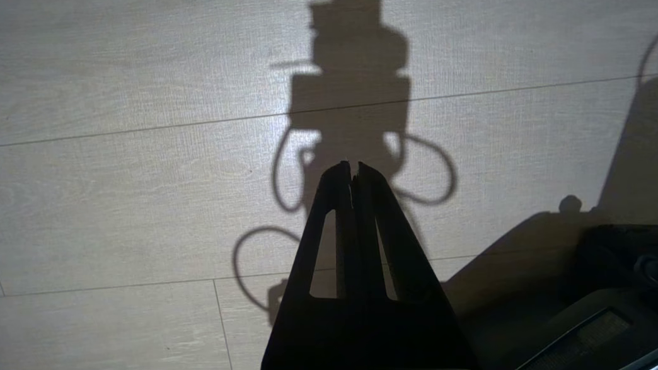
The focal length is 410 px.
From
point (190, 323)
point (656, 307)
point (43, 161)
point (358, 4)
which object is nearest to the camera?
point (656, 307)

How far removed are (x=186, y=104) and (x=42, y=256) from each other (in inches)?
11.27

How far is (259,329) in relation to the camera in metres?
0.542

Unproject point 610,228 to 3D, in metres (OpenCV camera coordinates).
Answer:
(0.327, 0.051, 0.483)

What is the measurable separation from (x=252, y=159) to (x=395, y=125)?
0.170 metres

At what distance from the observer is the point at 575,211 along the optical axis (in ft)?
1.632

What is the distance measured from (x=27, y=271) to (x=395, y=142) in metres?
0.506

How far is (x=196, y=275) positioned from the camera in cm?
52.0

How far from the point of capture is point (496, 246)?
1.669 ft

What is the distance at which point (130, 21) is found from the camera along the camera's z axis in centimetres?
44.0

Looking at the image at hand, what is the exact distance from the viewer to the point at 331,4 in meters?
0.438

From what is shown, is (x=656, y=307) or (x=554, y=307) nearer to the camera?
(x=656, y=307)

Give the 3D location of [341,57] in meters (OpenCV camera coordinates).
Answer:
(0.014, -0.139, 0.452)

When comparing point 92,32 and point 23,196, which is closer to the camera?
point 92,32

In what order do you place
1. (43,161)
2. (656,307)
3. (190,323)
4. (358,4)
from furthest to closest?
(190,323)
(43,161)
(358,4)
(656,307)

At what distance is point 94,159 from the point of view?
0.480 m

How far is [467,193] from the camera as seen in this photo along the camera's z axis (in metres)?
0.492

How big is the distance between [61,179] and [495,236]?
53.5 cm

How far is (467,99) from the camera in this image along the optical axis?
46.4 cm

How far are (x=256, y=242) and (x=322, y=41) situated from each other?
24.9 cm

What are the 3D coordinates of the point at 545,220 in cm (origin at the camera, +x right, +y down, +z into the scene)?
(26.1, 4.4, 50.0)

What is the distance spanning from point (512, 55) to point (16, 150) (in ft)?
1.920

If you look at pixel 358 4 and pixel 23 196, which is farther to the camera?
pixel 23 196
